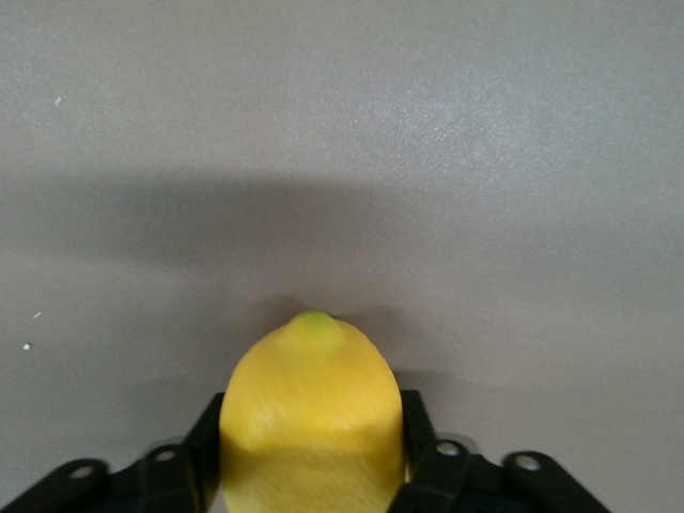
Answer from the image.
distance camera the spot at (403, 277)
15.8cm.
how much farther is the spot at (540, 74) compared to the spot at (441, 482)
4.8cm.
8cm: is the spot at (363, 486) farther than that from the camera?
Yes.
